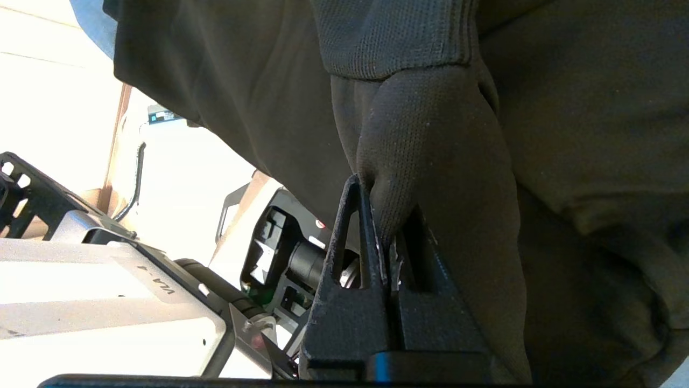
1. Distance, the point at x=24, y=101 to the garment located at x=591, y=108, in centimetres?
156.5 cm
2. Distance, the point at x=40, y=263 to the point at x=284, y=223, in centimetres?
50.6 cm
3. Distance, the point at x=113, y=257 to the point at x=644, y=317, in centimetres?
48.1 cm
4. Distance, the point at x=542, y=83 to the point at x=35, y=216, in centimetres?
61.5 cm
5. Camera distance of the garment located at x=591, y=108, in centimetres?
18.5 cm
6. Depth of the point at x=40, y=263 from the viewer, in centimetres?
32.4 cm
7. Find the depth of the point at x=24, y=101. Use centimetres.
114.7 cm
